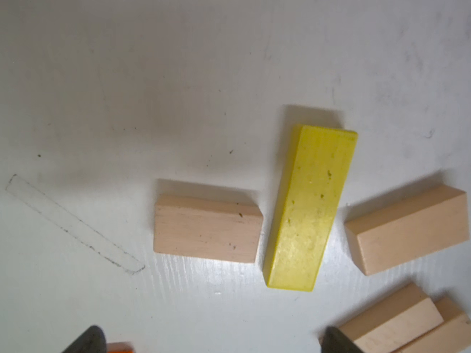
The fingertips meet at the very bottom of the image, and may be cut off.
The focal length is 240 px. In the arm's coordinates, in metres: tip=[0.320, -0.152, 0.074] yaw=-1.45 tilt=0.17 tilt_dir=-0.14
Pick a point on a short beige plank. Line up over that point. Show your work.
Short beige plank: at (208, 230)
Spot straight below the gripper: (208, 257)
Error right in the image ≈ 0.000 m
Error up in the image ≈ 0.023 m
Image right, in the arm's axes = (cos(yaw), sin(yaw)) = (cos(-1.45), sin(-1.45)) = (0.121, -0.993)
Image up, in the arm's axes = (-sin(yaw), cos(yaw)) = (0.993, 0.121)
Move = error right × image right + error up × image up = 0.000 × (0.121, -0.993) + 0.023 × (0.993, 0.121) = (0.023, 0.003) m
Target = tip + move = (0.320, -0.152) + (0.023, 0.003) = (0.343, -0.149) m
Distance to move = √(0.023² + 0.003²) = 0.023 m
Lined up to begin with (within 0.02 m)? 0.023 ≥ 0.02, so no
